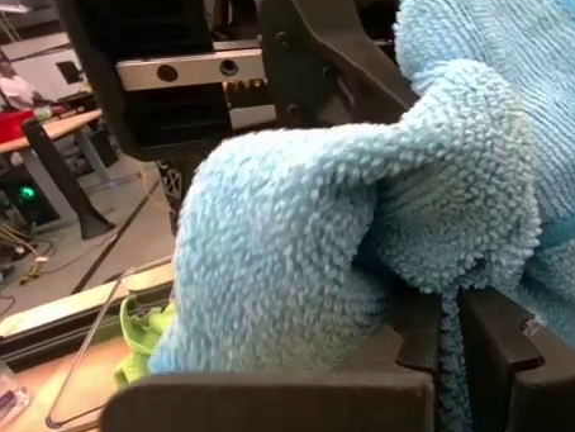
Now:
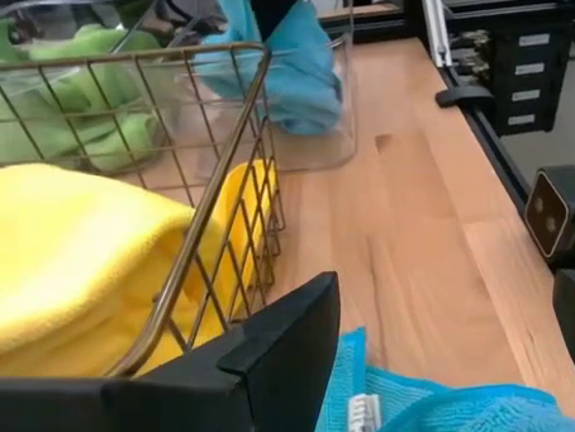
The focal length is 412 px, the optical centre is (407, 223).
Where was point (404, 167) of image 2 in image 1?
hidden
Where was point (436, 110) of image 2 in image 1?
hidden
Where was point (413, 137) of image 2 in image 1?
hidden
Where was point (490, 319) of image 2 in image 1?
out of view
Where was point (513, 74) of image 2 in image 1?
hidden
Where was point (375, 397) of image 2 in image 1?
out of view
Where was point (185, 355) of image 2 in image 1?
on the gripper
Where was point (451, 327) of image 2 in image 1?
out of view
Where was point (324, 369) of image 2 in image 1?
on the gripper
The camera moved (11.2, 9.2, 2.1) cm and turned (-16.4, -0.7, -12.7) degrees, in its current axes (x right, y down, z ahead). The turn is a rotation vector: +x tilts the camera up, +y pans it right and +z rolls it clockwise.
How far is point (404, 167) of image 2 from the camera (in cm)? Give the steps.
In image 1: hidden, so can't triangulate
Estimated depth ≈ 35.3 cm
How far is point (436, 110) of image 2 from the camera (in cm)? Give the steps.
In image 1: hidden, so can't triangulate
Estimated depth ≈ 42.3 cm
